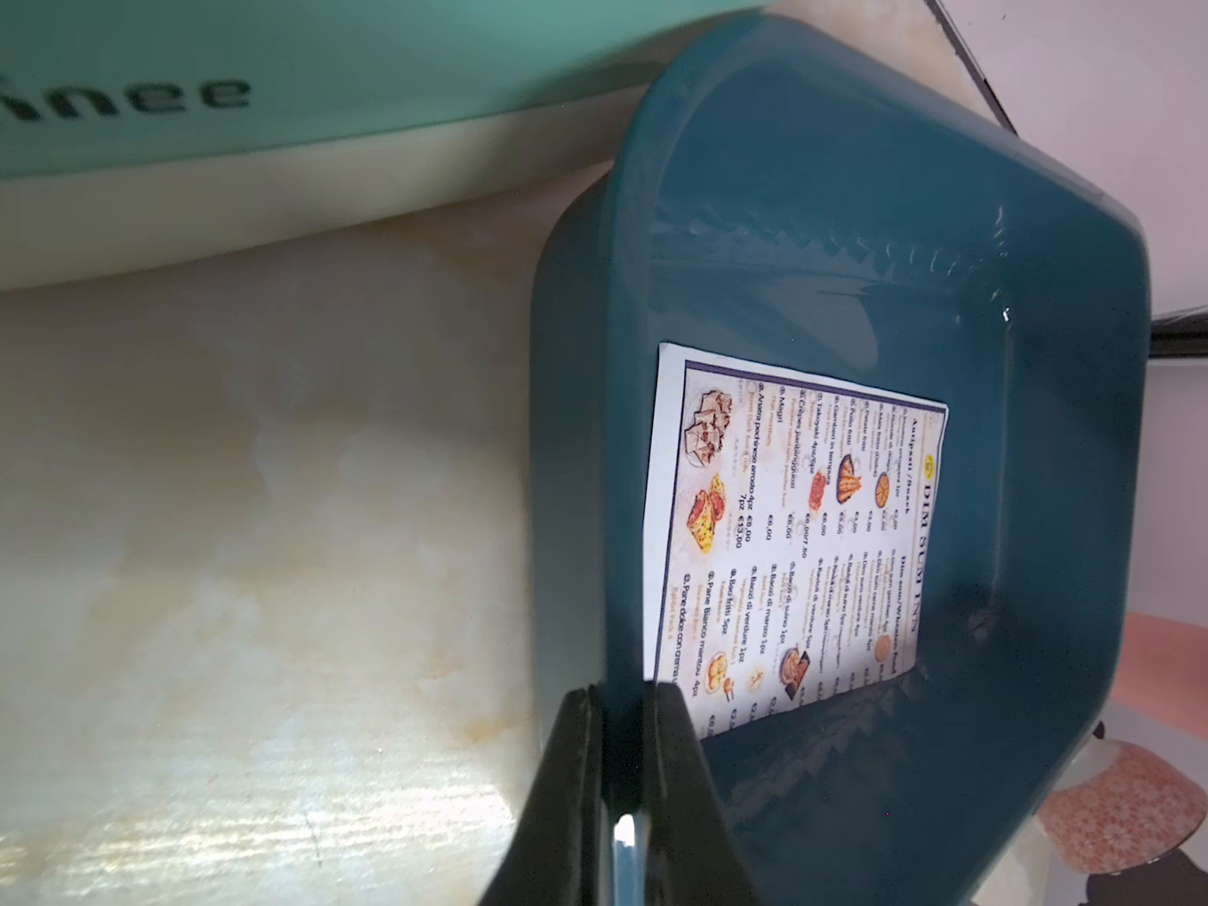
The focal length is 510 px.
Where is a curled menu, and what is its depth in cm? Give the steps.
Location: (790, 463)
Endpoints: (758, 718), (804, 373)
Size in the image = sqrt((804 - 758)^2 + (718 - 373)^2) = 348 px
Physical size: about 13.6 cm
Depth = focal length * physical size / size in the image = 510 * 13.6 / 348 = 19.9 cm
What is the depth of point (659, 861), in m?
0.073
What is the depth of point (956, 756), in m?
0.227
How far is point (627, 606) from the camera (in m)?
0.087
